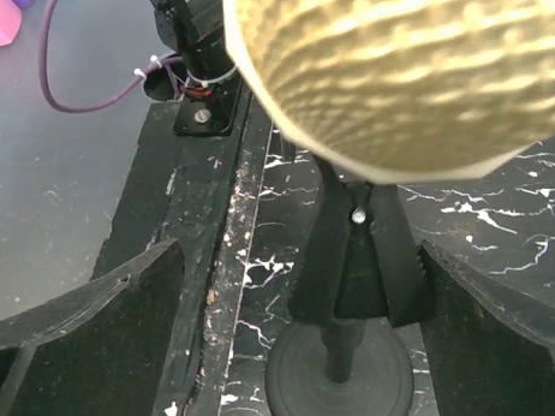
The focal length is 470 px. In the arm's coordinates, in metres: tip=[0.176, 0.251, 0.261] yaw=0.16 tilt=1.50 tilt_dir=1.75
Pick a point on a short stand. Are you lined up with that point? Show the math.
Short stand: at (339, 369)
Where the gripper would land if it went straight down: (353, 410)
Error right in the image ~ -0.006 m
Error up in the image ~ 0.020 m
Image right, in the arm's axes = (cos(yaw), sin(yaw)) = (cos(0.16), sin(0.16)) = (0.987, 0.159)
Image up, in the arm's axes = (-sin(yaw), cos(yaw)) = (-0.159, 0.987)
Move = error right * image right + error up * image up = -0.006 * (0.987, 0.159) + 0.020 * (-0.159, 0.987) = (-0.009, 0.019) m
Goal = tip + move = (0.176, 0.251) + (-0.009, 0.019) = (0.167, 0.270) m
Length of the move = sqrt((-0.009)**2 + 0.019**2) = 0.021 m
Lined up (within 0.02 m)? 0.021 >= 0.02, so no
